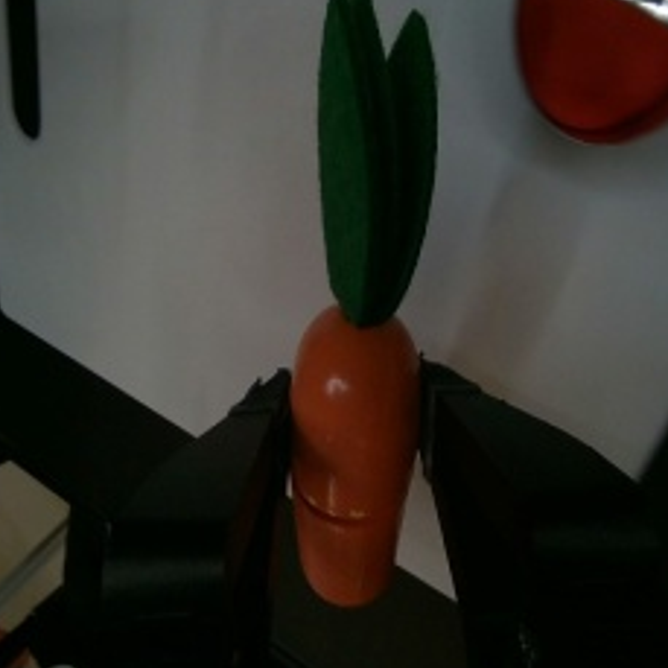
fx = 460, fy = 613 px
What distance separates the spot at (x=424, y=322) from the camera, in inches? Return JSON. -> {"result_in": 7.7}
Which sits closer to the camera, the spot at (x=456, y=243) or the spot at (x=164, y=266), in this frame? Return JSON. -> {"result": "spot at (x=456, y=243)"}
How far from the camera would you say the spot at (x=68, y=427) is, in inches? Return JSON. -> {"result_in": 12.4}
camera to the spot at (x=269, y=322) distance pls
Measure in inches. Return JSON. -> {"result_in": 8.9}
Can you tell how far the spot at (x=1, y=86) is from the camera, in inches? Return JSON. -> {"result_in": 10.1}
